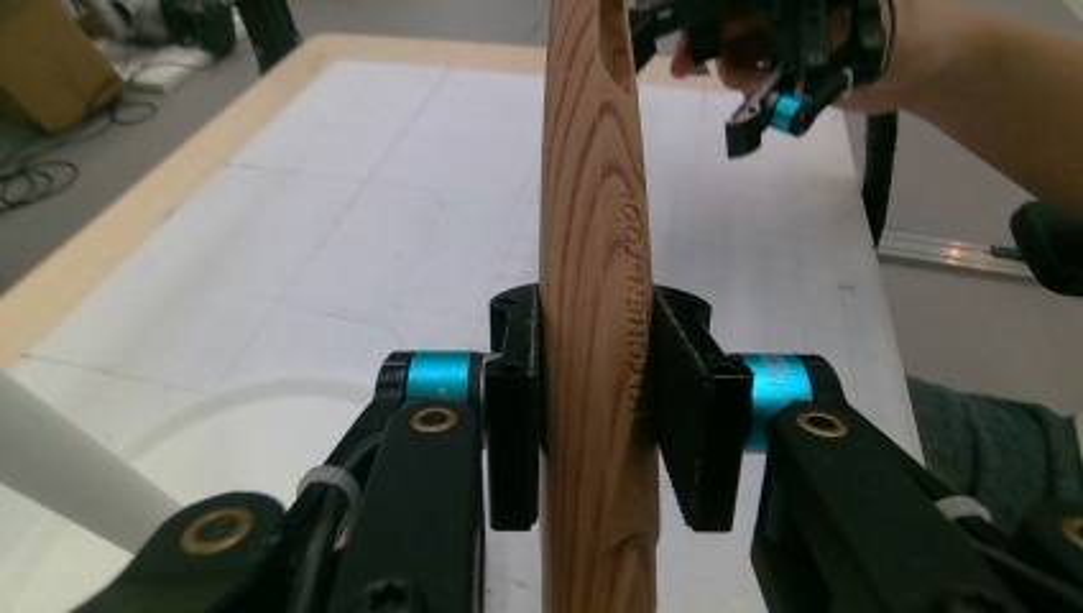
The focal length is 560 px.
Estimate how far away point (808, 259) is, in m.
0.369
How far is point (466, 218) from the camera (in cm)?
40.6
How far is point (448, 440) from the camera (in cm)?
6.7
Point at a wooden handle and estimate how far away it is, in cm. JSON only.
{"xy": [598, 519], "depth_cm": 8.5}
